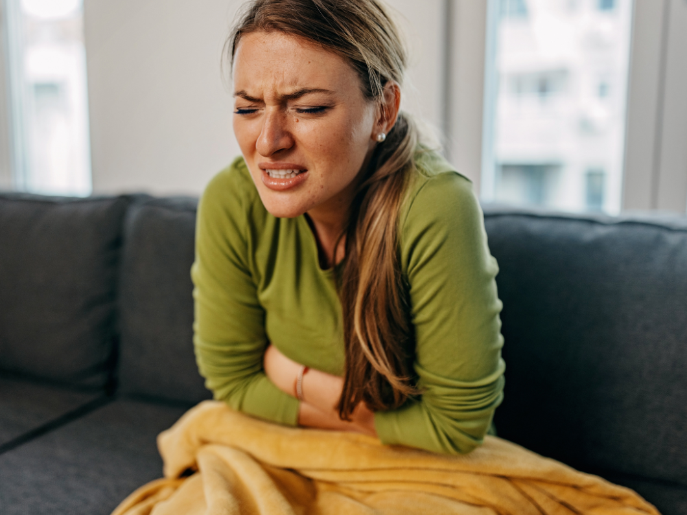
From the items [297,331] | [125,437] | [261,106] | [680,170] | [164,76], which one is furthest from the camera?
[164,76]

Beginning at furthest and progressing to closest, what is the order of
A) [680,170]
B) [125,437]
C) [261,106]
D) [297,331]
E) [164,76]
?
[164,76] > [680,170] > [125,437] > [297,331] > [261,106]

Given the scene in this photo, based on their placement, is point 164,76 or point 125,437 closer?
point 125,437

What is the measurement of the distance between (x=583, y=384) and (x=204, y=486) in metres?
0.64

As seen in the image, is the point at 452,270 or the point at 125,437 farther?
the point at 125,437

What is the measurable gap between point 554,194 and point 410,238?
973 millimetres

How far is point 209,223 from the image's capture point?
940 mm

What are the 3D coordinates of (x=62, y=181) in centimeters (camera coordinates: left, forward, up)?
(120, 237, 33)

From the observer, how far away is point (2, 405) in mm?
1179

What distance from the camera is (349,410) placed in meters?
0.86

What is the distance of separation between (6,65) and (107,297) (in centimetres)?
158

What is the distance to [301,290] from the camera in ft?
2.97

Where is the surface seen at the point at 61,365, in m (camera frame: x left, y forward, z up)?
(0.65, 1.29, -0.25)

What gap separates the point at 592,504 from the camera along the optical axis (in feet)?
2.68

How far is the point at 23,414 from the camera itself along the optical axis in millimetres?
1158

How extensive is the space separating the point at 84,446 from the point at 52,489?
0.15 meters

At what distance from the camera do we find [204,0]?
1.70 meters

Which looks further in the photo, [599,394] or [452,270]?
[599,394]

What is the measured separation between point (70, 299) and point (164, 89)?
2.74 ft

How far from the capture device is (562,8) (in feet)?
4.90

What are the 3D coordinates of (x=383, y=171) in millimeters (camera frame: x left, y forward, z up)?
(-59, 828, 127)

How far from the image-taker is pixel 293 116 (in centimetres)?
73

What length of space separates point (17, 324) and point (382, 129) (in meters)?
1.01
